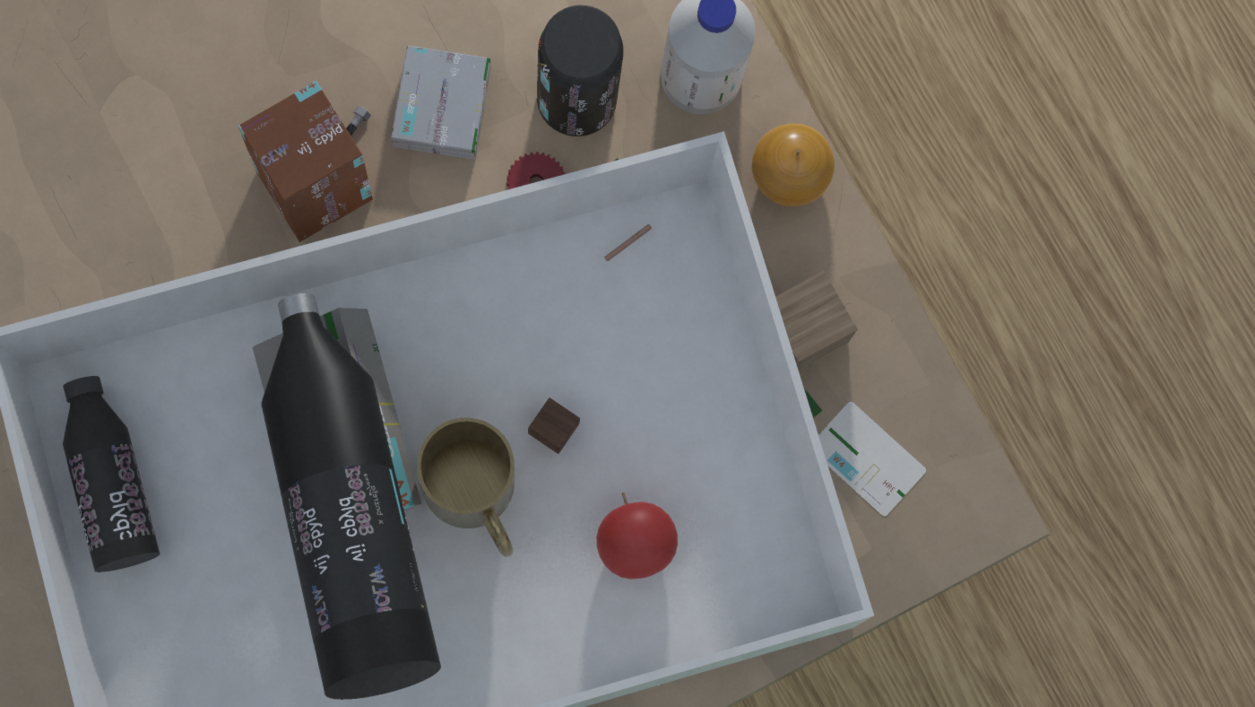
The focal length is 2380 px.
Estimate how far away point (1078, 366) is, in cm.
267.4
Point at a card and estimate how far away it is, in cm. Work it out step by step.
Position in the image: (869, 458)
Edges: (828, 423), (905, 493)
Apparent span = √((905 − 828)² + (493 − 423)²) = 104 px
True span ≈ 8.6 cm
Depth = focal length × true span / apparent span = 2380 × 8.6 / 104 = 196.8 cm
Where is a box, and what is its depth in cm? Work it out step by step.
Position in the image: (307, 161)
Edges: (264, 186), (349, 136)
Apparent span = √((349 − 264)² + (186 − 136)²) = 99 px
True span ≈ 7.9 cm
Depth = focal length × true span / apparent span = 2380 × 7.9 / 99 = 189.9 cm
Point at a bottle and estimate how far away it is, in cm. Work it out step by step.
Position in the image: (706, 54)
Edges: (665, 46), (746, 62)
Apparent span = √((746 − 665)² + (62 − 46)²) = 83 px
True span ≈ 6.6 cm
Depth = focal length × true span / apparent span = 2380 × 6.6 / 83 = 189.3 cm
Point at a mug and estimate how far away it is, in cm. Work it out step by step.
Position in the image: (468, 476)
Edges: (464, 528), (466, 417)
Apparent span = √((466 − 464)² + (528 − 417)²) = 111 px
True span ≈ 8.8 cm
Depth = focal length × true span / apparent span = 2380 × 8.8 / 111 = 188.7 cm
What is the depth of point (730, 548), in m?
1.945
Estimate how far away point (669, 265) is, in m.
1.989
